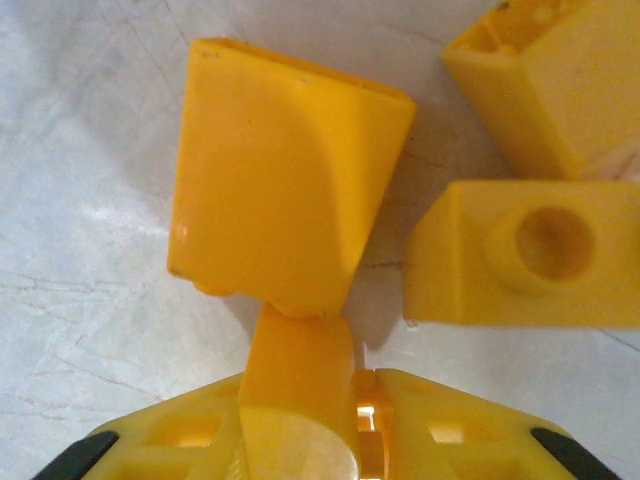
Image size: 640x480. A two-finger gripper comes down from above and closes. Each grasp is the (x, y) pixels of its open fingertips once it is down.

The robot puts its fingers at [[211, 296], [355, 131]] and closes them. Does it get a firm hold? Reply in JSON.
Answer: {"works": false, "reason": "finger_hits_object"}

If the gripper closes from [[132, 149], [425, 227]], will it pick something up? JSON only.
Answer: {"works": true}

